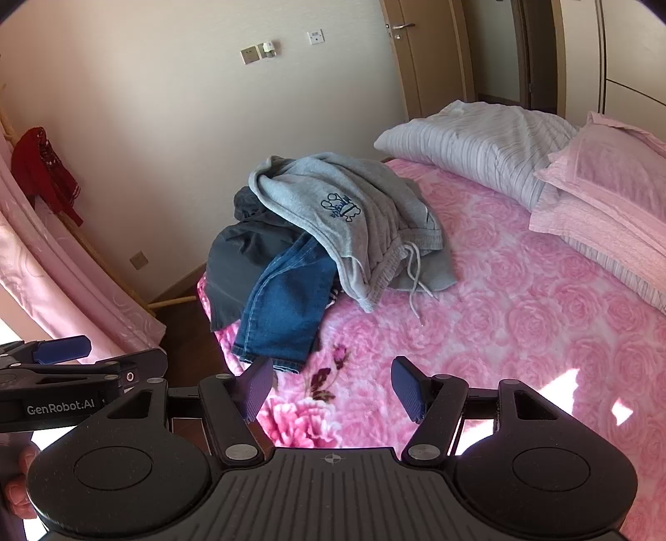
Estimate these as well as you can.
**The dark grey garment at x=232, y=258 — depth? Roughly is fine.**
58 centimeters

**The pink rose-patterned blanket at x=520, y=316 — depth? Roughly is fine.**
54 centimeters

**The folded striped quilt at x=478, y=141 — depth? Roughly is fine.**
76 centimeters

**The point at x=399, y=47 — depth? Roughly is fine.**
149 centimeters

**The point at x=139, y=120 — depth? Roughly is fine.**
111 centimeters

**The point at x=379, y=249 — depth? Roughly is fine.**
58 centimeters

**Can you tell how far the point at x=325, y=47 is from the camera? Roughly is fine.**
138 centimeters

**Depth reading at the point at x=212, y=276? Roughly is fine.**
64 centimeters

